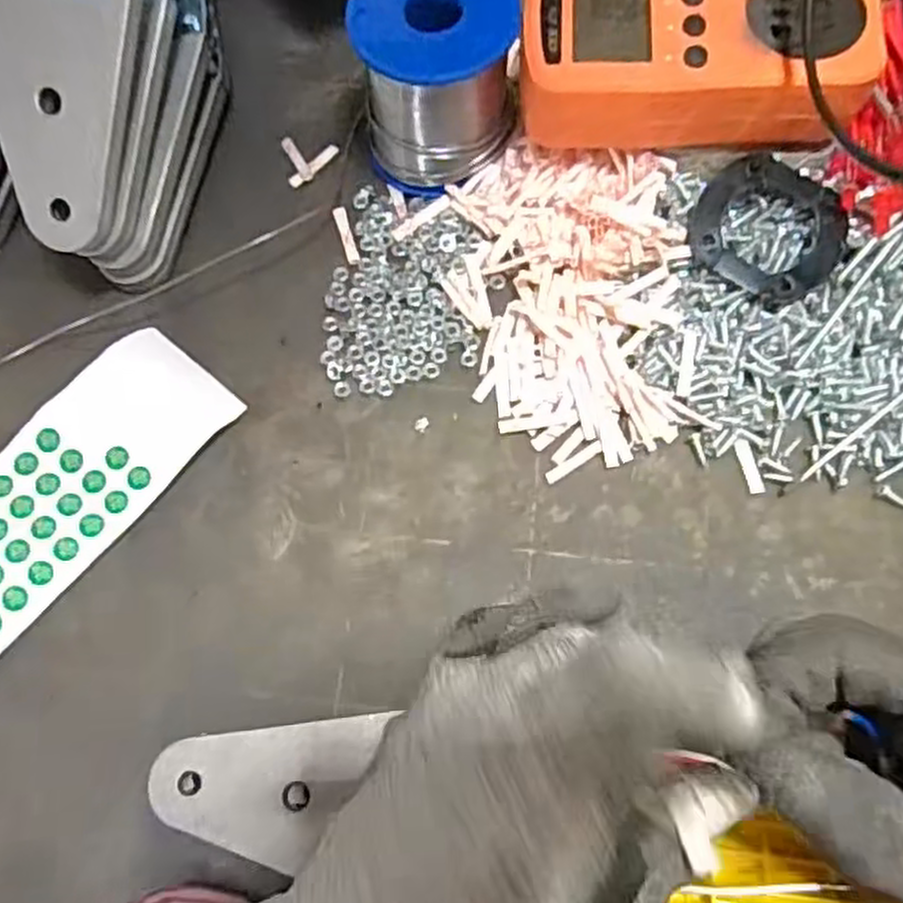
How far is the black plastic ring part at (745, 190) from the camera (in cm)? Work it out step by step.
Opposite edges: (702, 190), (835, 269)
Real span ≈ 6.1 cm
Span in the image = √((835 − 702)² + (269 − 190)²) = 155 px
Focal length ≈ 760 px
Depth = focal length × real span / span in the image = 760 × 6.1 / 155 = 29.9 cm
